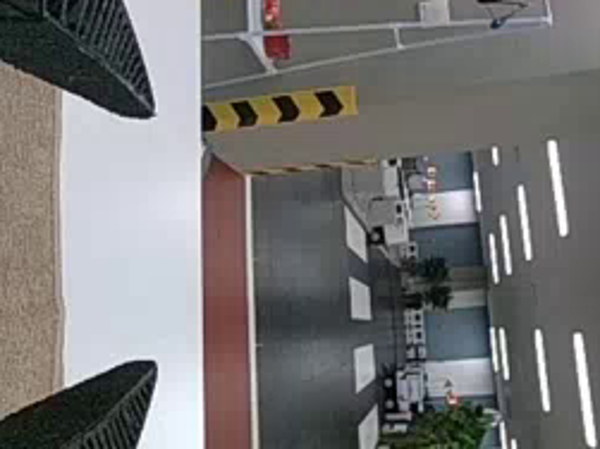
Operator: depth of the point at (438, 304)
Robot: 1013.3 cm
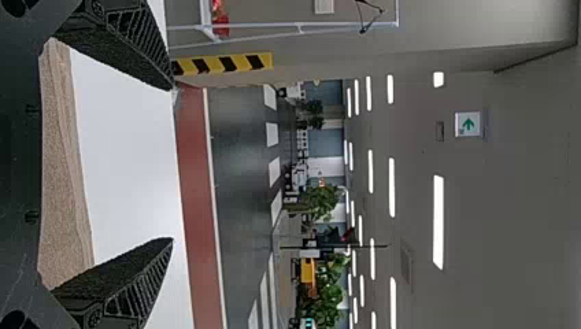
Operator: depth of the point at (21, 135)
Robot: 9.5 cm
